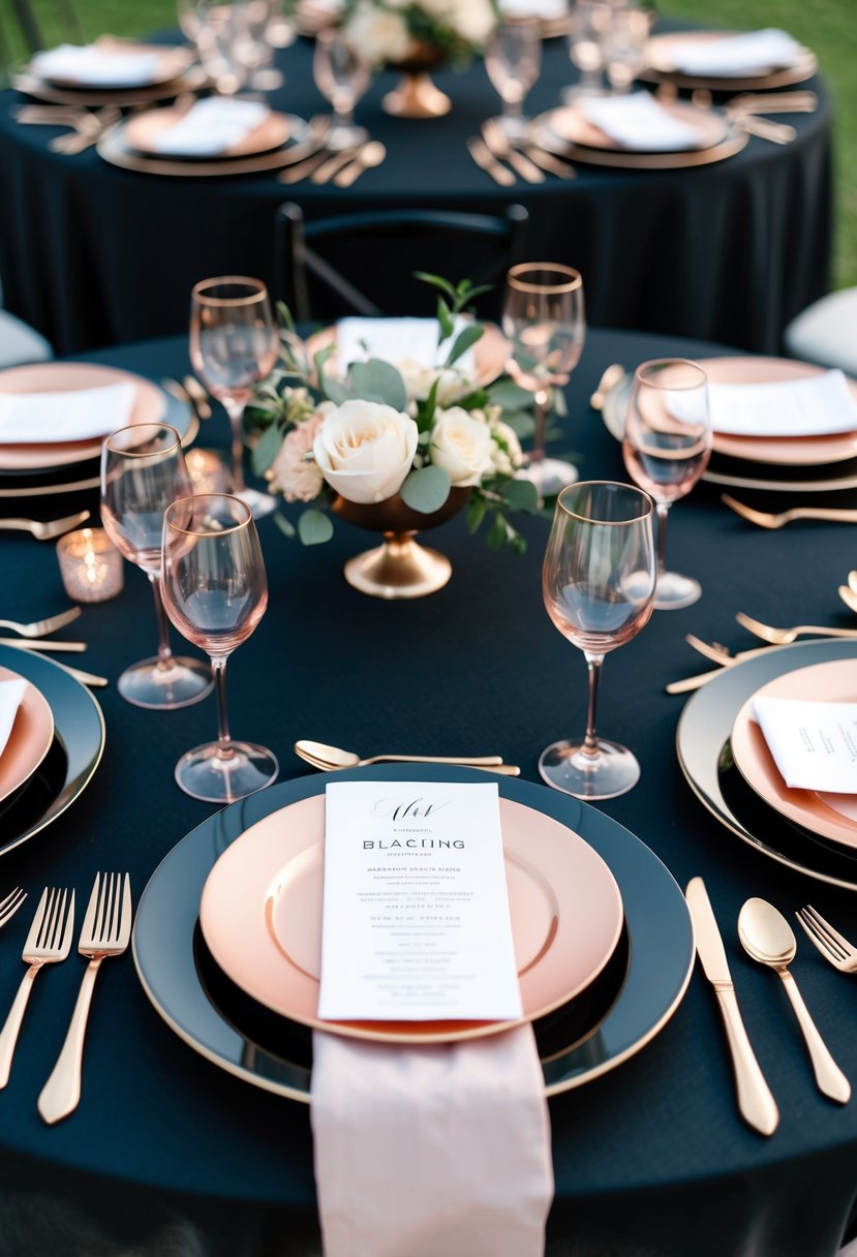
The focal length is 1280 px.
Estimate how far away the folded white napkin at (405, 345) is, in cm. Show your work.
Opposite edges: (335, 353), (474, 354)
Real span ≈ 21.1 cm
Apparent span = √((474 − 335)² + (354 − 353)²) = 139 px
Depth = focal length × real span / apparent span = 1280 × 21.1 / 139 = 194.3 cm
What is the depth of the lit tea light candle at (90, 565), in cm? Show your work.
Opposite edges: (90, 527), (90, 603)
Real span ≈ 8.7 cm
Apparent span = 603 − 527 = 76 px
Depth = focal length × real span / apparent span = 1280 × 8.7 / 76 = 146.5 cm
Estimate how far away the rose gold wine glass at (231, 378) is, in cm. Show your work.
Opposite edges: (255, 279), (255, 519)
Real span ≈ 30.9 cm
Apparent span = 519 − 279 = 240 px
Depth = focal length × real span / apparent span = 1280 × 30.9 / 240 = 164.8 cm
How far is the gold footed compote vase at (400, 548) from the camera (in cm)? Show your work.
Opposite edges: (332, 504), (465, 504)
Real span ≈ 15.8 cm
Apparent span = 465 − 332 = 133 px
Depth = focal length × real span / apparent span = 1280 × 15.8 / 133 = 152.1 cm
